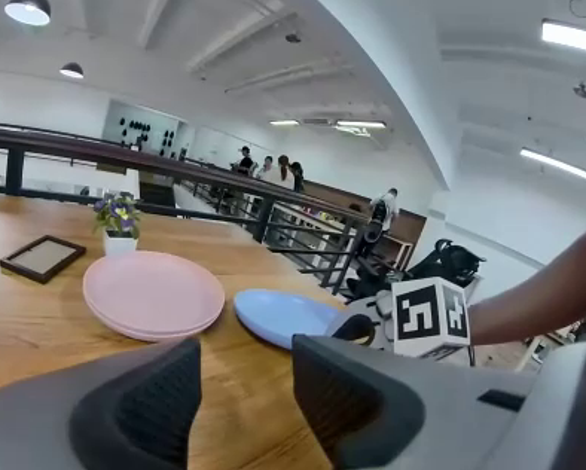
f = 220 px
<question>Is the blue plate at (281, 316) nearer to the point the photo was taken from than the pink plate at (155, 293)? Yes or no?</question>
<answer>No.</answer>
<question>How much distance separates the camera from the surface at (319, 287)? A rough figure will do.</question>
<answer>74 cm.</answer>
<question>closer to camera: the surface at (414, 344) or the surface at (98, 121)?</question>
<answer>The surface at (414, 344).</answer>
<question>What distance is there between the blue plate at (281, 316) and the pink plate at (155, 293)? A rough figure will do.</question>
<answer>26 cm.</answer>
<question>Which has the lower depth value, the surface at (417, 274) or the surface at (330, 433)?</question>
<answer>The surface at (330, 433).</answer>
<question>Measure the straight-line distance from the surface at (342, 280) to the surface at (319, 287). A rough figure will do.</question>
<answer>173 cm.</answer>
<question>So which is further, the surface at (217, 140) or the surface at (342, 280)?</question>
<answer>The surface at (217, 140).</answer>
